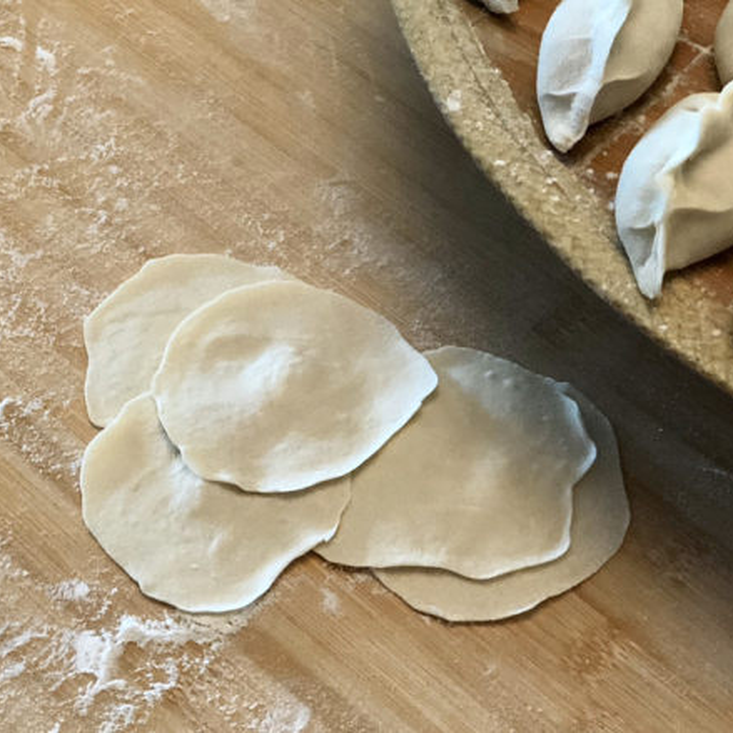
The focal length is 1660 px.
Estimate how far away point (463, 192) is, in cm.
59.0
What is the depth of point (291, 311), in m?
0.544
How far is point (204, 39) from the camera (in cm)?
63.2
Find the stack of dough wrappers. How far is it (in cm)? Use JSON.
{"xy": [331, 451], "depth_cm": 51.7}
